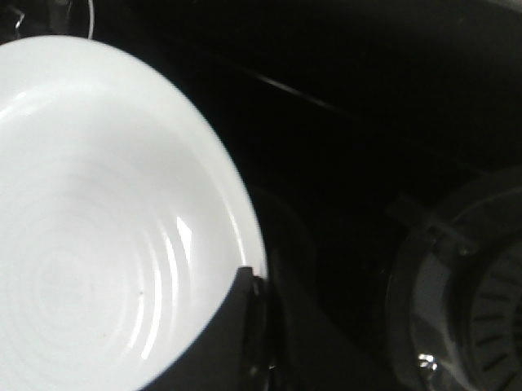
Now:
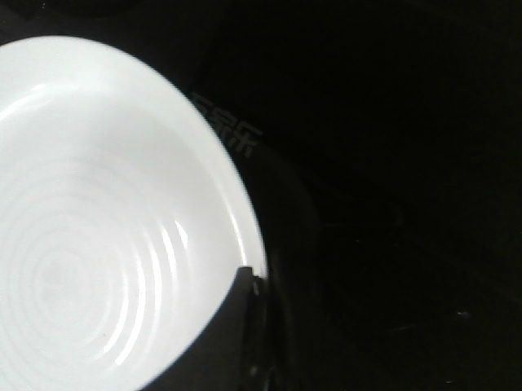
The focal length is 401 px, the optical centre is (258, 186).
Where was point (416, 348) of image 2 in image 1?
out of view
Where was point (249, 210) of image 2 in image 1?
moved
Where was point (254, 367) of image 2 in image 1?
on the gripper
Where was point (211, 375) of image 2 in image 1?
on the gripper
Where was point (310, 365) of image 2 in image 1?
on the gripper
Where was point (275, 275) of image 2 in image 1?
on the gripper
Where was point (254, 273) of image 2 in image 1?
on the gripper
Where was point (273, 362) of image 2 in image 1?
on the gripper
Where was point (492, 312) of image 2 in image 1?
out of view
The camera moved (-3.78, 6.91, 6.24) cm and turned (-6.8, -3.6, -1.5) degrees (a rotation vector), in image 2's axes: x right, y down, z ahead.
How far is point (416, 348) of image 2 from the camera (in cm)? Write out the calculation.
Match in image 1: out of view, so can't triangulate
Depth ~ 17.3 cm
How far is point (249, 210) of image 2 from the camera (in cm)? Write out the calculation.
Match in image 1: it moved, so can't triangulate
Depth ~ 12.2 cm
